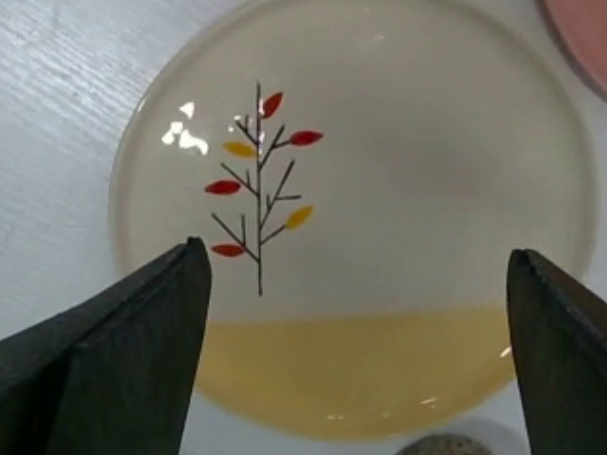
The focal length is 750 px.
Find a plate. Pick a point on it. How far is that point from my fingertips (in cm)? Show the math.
Where the fingertips would meet: at (355, 261), depth ≈ 14.9 cm
Plate: at (360, 143), depth ≈ 31.6 cm
Forward = object depth − fingertip depth = 31.6 − 14.9 = 16.7 cm
Right of the fingertips ≈ -0.5 cm
Down from the fingertips ≈ -3.0 cm
Straight-line distance = √(forward² + right² + down²) = √(16.7² + (-0.5)² + (-3.0)²) = 17.0 cm
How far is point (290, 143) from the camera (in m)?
0.311
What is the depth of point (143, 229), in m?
0.313
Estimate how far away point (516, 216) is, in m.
0.336
